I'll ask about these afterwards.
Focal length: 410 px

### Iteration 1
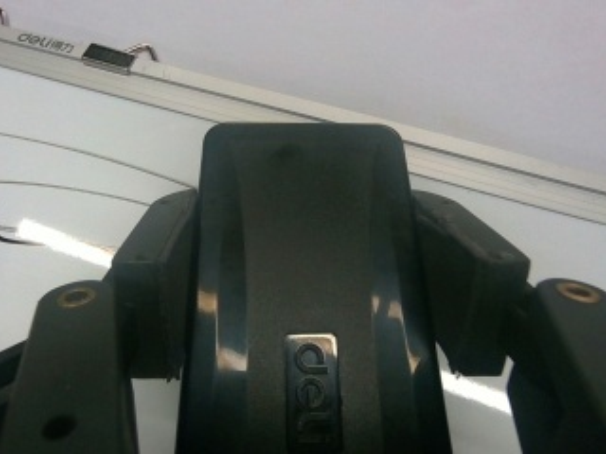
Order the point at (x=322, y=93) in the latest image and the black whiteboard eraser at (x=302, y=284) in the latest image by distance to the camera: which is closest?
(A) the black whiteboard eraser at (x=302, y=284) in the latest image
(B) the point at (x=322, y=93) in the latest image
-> (A) the black whiteboard eraser at (x=302, y=284) in the latest image
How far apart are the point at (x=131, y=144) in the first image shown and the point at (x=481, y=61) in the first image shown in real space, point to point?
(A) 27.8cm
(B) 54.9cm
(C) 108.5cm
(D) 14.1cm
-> (D) 14.1cm

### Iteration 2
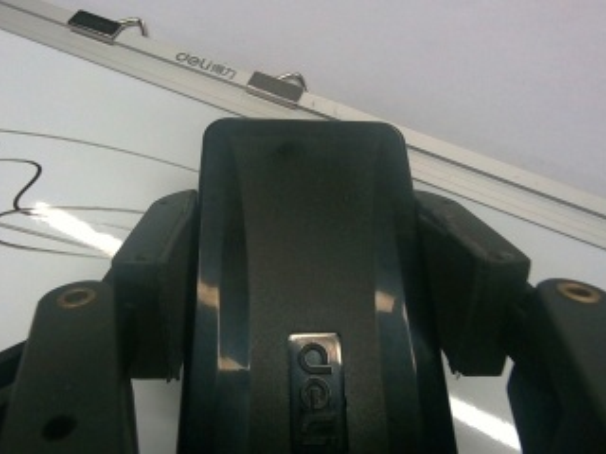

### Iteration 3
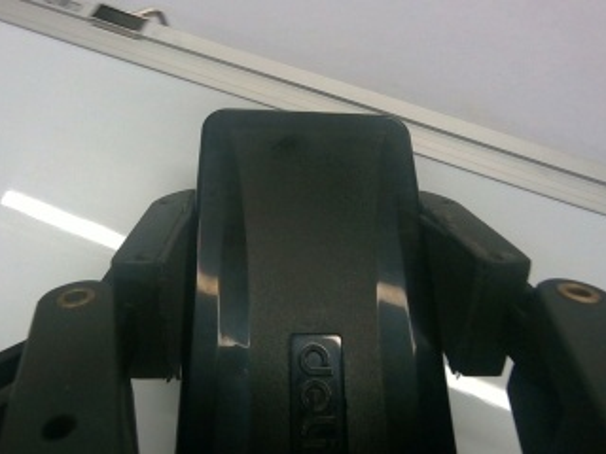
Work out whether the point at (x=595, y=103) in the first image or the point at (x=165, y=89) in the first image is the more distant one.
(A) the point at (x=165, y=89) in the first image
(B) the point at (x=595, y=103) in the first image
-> (B) the point at (x=595, y=103) in the first image

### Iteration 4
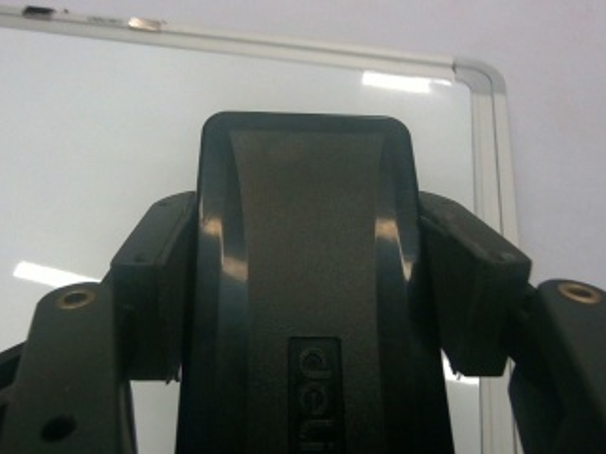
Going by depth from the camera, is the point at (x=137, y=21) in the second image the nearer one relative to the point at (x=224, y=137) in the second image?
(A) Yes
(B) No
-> (B) No
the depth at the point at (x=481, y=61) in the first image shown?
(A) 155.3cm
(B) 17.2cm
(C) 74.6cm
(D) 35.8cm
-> (B) 17.2cm
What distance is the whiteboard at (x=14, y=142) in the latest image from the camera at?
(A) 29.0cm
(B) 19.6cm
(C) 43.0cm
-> (B) 19.6cm
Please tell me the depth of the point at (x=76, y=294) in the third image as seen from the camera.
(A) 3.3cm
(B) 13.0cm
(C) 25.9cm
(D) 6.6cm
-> (D) 6.6cm
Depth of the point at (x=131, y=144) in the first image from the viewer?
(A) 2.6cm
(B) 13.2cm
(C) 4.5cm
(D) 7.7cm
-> (B) 13.2cm
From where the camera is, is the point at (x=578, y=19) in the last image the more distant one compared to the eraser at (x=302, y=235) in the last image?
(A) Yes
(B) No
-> (A) Yes
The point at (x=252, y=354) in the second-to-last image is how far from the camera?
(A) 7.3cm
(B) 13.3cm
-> (A) 7.3cm
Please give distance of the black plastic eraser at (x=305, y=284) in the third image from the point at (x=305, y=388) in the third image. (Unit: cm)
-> 1.9cm.
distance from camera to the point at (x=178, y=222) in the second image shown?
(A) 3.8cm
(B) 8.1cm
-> (B) 8.1cm
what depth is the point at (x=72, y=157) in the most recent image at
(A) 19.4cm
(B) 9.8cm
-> (A) 19.4cm
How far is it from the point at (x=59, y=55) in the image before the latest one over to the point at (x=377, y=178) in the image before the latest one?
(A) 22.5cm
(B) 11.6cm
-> (B) 11.6cm
